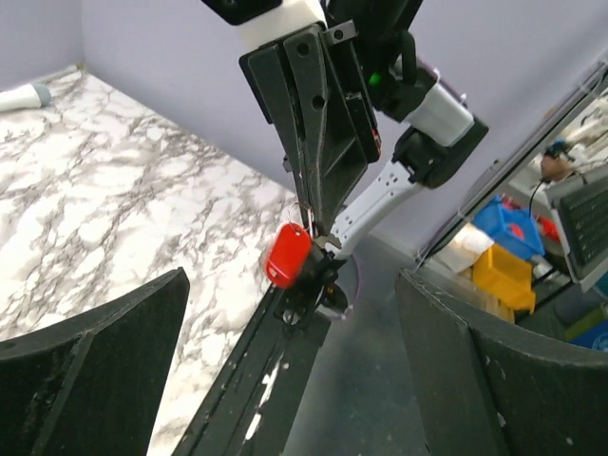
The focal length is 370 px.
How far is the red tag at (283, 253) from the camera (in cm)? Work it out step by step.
Physical span ≈ 2.2 cm
Edges: (272, 248), (303, 263)
Span in the image = √((303 - 272)² + (263 - 248)²) = 34 px
Distance from the camera = focal length · physical span / span in the image = 370 · 2.2 / 34 = 23.9 cm
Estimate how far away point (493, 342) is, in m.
0.08
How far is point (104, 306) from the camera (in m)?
0.10
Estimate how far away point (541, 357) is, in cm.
6.6
